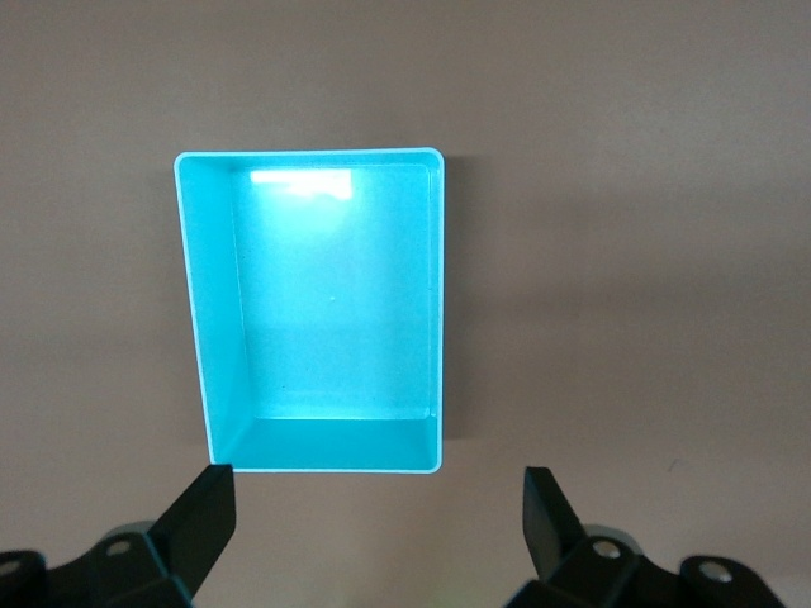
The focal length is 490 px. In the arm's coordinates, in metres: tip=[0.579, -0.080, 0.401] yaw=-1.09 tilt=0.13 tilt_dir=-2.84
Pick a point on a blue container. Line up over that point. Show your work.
Blue container: at (313, 247)
Going straight down, the gripper lands at: (408, 287)
Error right in the picture ≈ -0.106 m
Error up in the picture ≈ 0.048 m
Picture right, in the arm's axes = (cos(yaw), sin(yaw)) = (cos(-1.09), sin(-1.09)) = (0.462, -0.887)
Picture up, in the arm's axes = (-sin(yaw), cos(yaw)) = (0.887, 0.462)
Move = error right · picture right + error up · picture up = -0.106 · (0.462, -0.887) + 0.048 · (0.887, 0.462) = (-0.006, 0.116) m
Goal = tip + move = (0.579, -0.080) + (-0.006, 0.116) = (0.573, 0.036) m
Distance to move = √((-0.006)² + 0.116²) = 0.116 m
Lined up already (within 0.02 m)? 0.116 ≥ 0.02, so no
